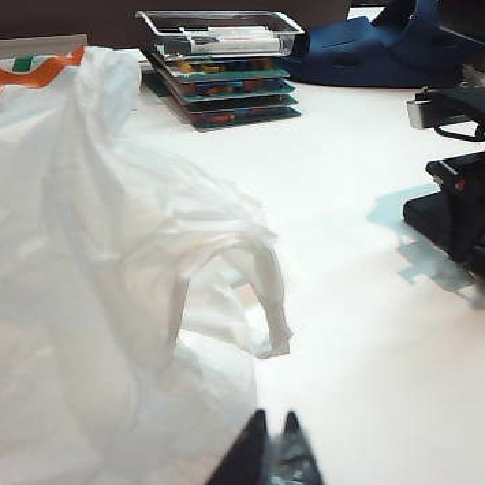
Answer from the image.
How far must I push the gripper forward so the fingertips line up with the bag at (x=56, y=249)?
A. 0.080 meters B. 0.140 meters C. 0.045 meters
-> B.
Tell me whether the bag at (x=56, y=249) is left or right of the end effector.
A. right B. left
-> B.
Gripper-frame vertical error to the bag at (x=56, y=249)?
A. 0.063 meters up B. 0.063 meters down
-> B.
